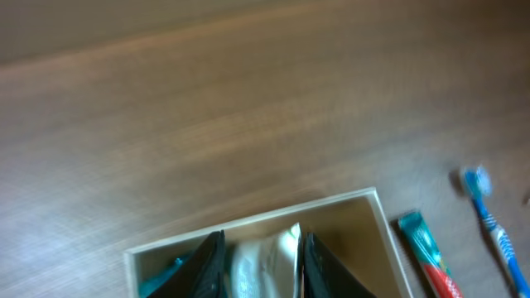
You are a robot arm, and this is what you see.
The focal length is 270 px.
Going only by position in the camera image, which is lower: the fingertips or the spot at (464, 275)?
the spot at (464, 275)
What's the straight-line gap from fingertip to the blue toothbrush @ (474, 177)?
32.0 cm
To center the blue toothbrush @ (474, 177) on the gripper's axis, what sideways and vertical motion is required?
right 24.1 cm, down 9.1 cm
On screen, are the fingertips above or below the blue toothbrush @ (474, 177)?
below
